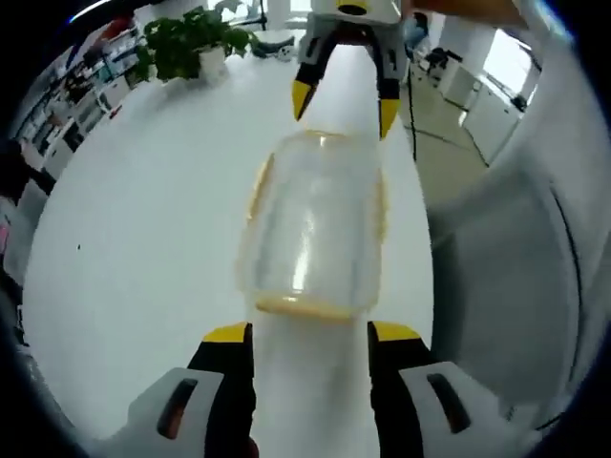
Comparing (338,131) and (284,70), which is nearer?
(338,131)

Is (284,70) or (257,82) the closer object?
(257,82)

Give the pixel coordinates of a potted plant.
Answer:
[191,38]

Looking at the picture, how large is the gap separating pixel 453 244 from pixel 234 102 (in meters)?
0.503

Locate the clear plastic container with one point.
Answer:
(309,224)

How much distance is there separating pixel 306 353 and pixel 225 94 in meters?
0.550

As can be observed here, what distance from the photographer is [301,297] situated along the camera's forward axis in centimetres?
20.0

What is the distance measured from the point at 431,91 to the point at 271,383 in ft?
13.287

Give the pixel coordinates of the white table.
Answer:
(124, 239)

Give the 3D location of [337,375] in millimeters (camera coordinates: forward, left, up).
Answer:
(167, -27, -148)

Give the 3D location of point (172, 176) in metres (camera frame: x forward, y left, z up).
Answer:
(0.267, 0.226, 0.088)

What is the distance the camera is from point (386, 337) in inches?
3.30

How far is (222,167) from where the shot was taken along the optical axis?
0.277 m

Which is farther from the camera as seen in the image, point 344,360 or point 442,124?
point 442,124

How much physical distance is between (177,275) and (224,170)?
16.4cm

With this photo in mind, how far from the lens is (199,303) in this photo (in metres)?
0.189

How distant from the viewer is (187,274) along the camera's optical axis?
20.3cm

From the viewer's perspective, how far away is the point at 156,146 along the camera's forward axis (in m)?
0.304

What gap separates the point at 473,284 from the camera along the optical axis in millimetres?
187

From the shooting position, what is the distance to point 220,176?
26.9 centimetres
